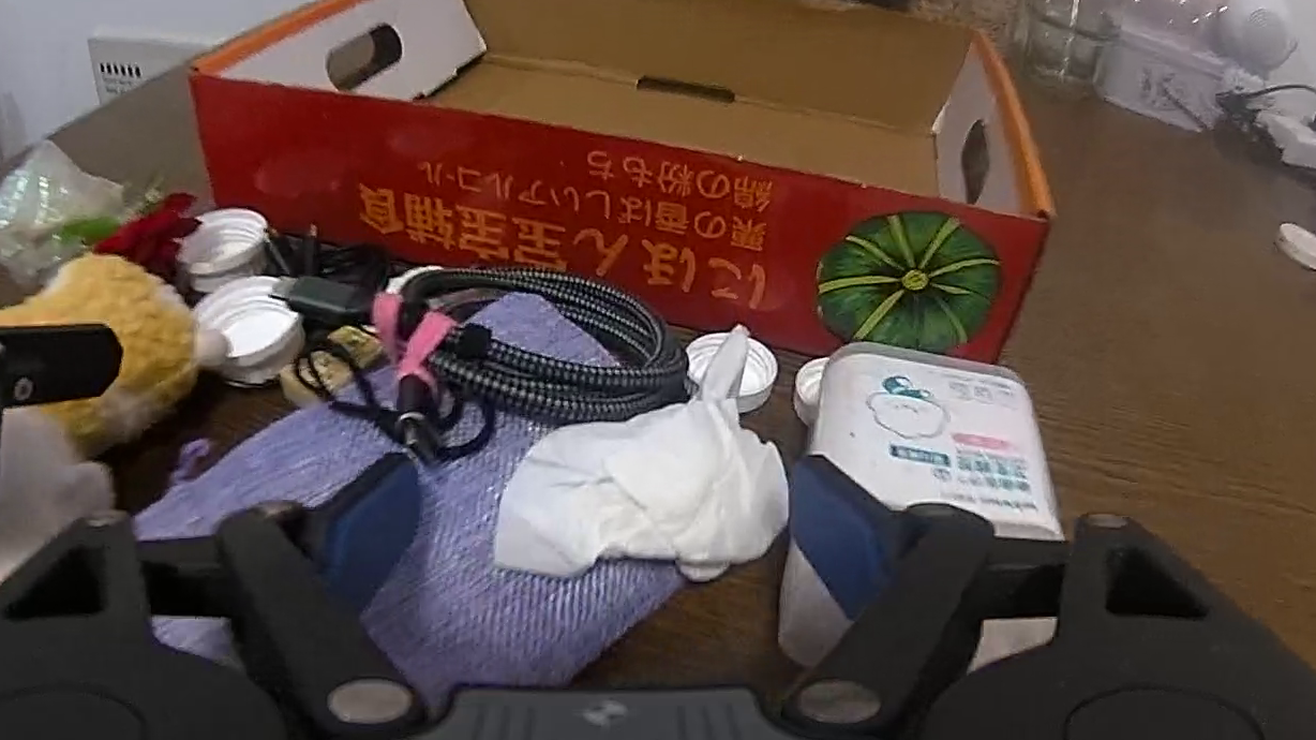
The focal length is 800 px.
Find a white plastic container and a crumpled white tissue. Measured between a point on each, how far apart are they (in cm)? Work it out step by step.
White plastic container: at (929, 449), depth ≈ 17.6 cm
Crumpled white tissue: at (661, 492), depth ≈ 17.4 cm
Difference in the image plane ≈ 6.5 cm
Depth difference = 17.6 - 17.4 = 0.2 cm
Distance = √(difference in the image plane² + depth difference²) = √(6.5² + 0.2²) = 6.5 cm
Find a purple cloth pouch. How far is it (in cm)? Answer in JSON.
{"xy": [479, 567], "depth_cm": 16.9}
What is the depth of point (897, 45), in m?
0.409
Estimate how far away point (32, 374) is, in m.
0.143
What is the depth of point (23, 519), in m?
0.141
